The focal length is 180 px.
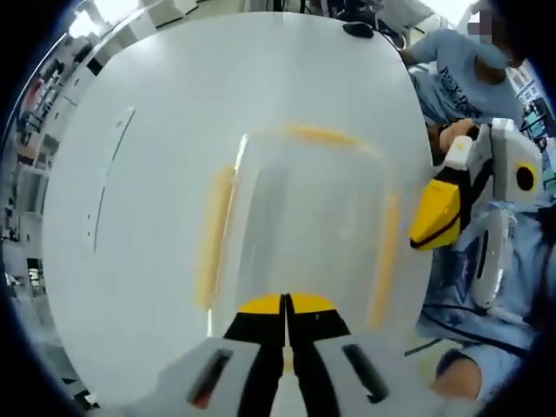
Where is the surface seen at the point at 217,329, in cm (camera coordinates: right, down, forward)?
(-8.2, 15.4, 18.4)

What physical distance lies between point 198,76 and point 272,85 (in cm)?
15.1

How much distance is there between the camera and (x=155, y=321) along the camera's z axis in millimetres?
182

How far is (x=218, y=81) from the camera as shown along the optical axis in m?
0.249

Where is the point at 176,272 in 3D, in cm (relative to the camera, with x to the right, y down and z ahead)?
(-13.6, 8.3, 19.7)

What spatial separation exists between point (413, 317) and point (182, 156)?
40.8 centimetres

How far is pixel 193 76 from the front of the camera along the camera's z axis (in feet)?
0.836

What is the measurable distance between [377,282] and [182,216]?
0.258 metres

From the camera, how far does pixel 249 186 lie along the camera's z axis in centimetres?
21.5

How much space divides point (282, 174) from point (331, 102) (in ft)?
0.460

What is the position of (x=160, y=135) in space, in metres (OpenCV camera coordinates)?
(-0.197, -0.117, 0.232)

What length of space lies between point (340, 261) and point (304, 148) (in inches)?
5.67

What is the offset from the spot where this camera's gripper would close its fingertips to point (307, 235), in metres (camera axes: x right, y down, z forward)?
(0.030, -0.019, 0.080)

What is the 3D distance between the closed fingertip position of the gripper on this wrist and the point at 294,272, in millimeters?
78

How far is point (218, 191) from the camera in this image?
0.214 metres

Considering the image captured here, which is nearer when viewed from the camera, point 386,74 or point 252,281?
point 252,281

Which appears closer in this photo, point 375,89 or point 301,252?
point 301,252

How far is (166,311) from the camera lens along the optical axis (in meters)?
0.186

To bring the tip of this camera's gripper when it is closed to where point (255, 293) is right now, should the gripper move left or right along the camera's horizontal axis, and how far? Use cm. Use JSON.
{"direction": "left", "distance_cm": 2.8}

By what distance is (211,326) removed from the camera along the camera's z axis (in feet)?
0.606

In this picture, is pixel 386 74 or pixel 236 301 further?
pixel 386 74

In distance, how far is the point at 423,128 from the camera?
9.27 inches

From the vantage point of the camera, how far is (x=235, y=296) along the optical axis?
7.58 inches

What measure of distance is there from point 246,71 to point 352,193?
0.267 m

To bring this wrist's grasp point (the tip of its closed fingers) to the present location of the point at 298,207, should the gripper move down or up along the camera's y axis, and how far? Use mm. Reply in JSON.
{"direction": "up", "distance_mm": 51}
